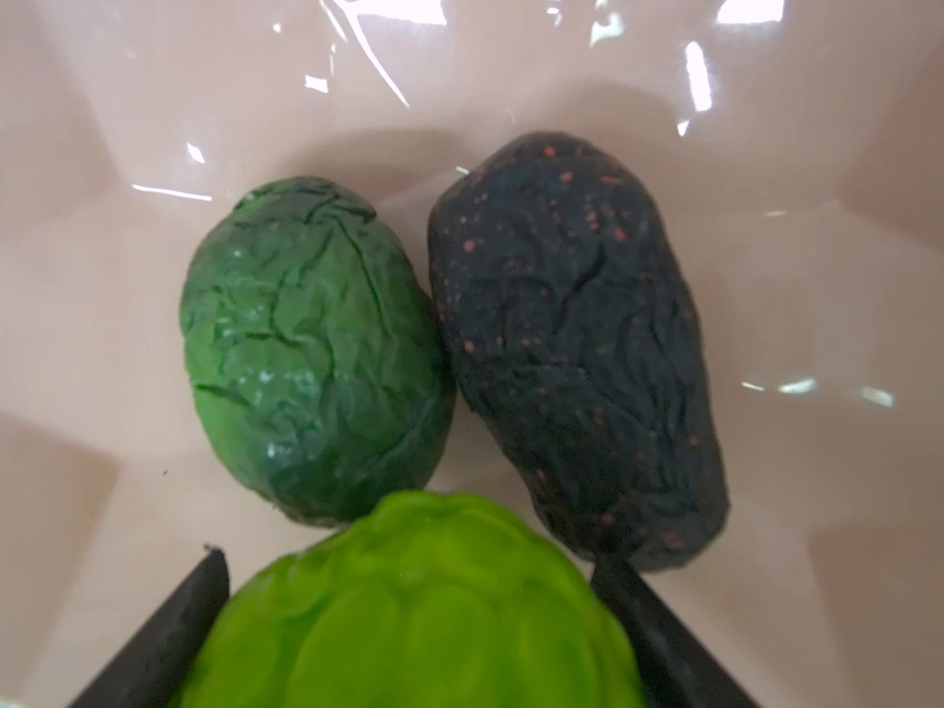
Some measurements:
Q: After turning the image a quarter turn counterclockwise, would the dark speckled avocado at <576, 353> sit below or above the green avocado at <314, 349>?
A: above
Q: Suppose a gust pushed the dark speckled avocado at <576, 353> leftward in the camera's view. Would that bring it nearer to the green avocado at <314, 349> side to side?
A: yes
